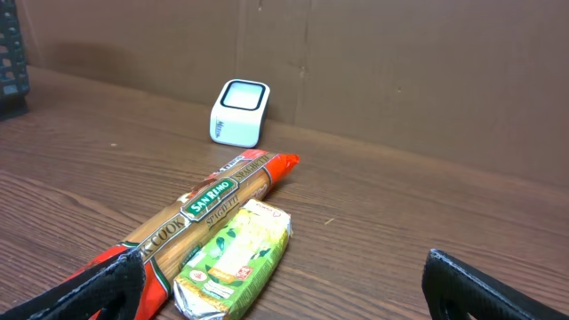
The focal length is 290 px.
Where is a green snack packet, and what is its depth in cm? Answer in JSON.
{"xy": [220, 281], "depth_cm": 24.3}
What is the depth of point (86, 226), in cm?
32.1
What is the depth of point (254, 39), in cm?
59.1
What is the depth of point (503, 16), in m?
0.452
